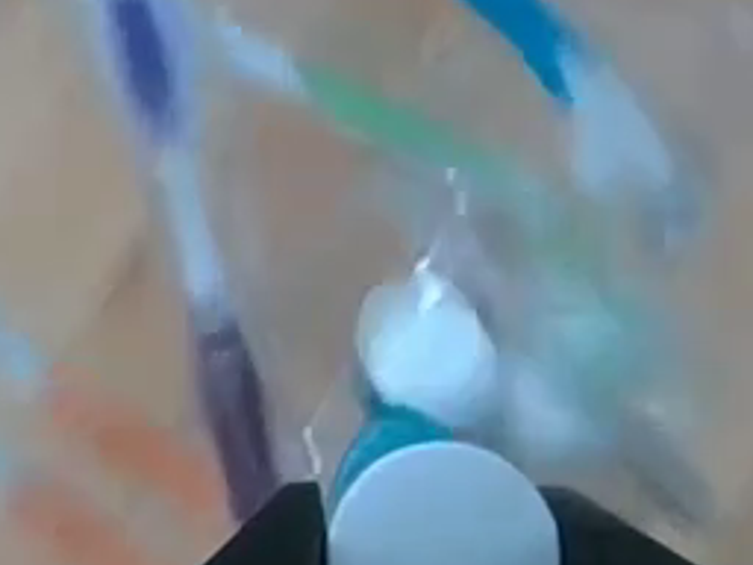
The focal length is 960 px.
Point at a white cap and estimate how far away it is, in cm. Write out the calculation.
Pixel: (442, 525)
Endpoints: (330, 562), (560, 562)
Size in the image = 560 - 330 = 230 px
Physical size ≈ 2.2 cm
Distance = focal length × physical size / size in the image = 960 × 2.2 / 230 = 9.2 cm
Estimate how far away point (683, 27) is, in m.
0.263
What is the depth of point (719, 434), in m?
0.242
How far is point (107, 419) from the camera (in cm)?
28.0
